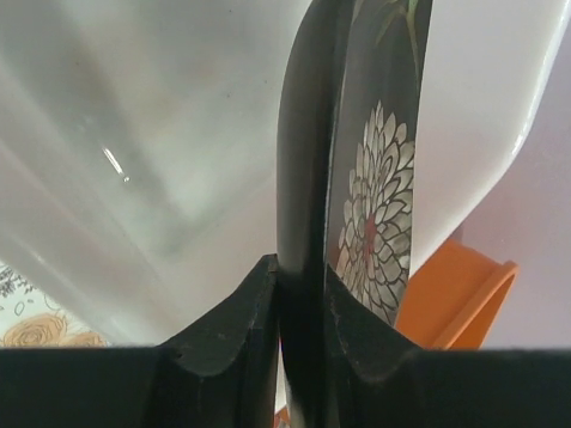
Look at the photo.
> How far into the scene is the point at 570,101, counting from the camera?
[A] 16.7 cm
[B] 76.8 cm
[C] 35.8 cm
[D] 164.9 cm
C
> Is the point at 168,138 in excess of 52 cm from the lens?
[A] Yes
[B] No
B
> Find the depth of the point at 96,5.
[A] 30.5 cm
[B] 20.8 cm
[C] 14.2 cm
B
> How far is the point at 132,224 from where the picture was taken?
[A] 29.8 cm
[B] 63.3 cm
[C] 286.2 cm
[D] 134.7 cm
A
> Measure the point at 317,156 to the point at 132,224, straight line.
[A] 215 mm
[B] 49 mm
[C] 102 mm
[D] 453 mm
A
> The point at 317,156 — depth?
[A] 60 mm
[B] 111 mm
B
